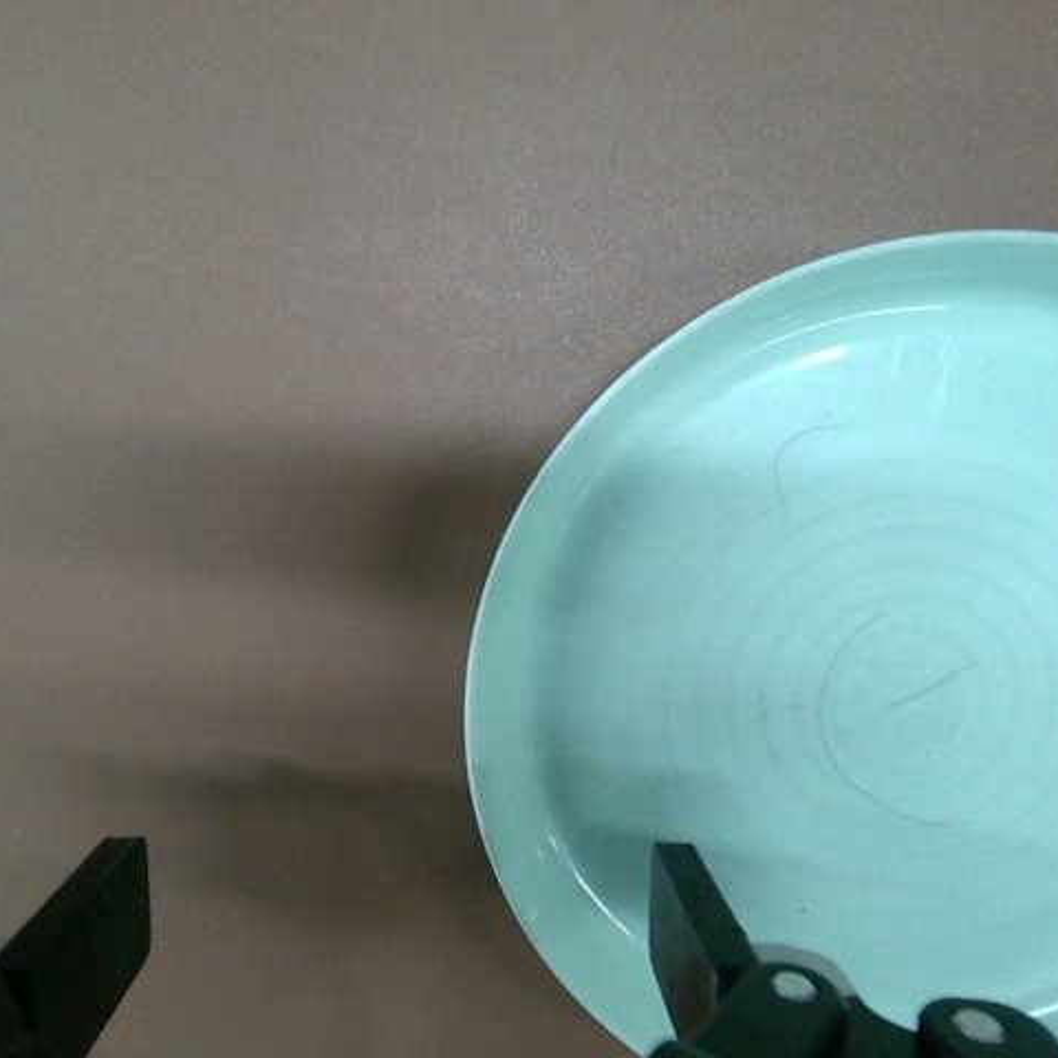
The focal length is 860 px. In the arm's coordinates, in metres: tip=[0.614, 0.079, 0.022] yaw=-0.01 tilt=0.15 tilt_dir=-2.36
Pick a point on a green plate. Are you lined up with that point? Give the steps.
Green plate: pixel (849, 662)
Where the gripper would land: (424, 788)
Offset right in the picture ≈ 0.090 m
Offset up in the picture ≈ 0.032 m
Picture right, in the arm's axes = (cos(yaw), sin(yaw)) = (cos(-0.01), sin(-0.01)) = (1.000, -0.010)
Picture up, in the arm's axes = (-sin(yaw), cos(yaw)) = (0.010, 1.000)
Move = offset right × picture right + offset up × picture up = 0.090 × (1.000, -0.010) + 0.032 × (0.010, 1.000) = (0.090, 0.031) m
Goal = tip + move = (0.614, 0.079) + (0.090, 0.031) = (0.704, 0.110) m
Distance to move = √(0.090² + 0.031²) = 0.095 m
Lined up (within 0.02 m)? 0.095 ≥ 0.02, so no
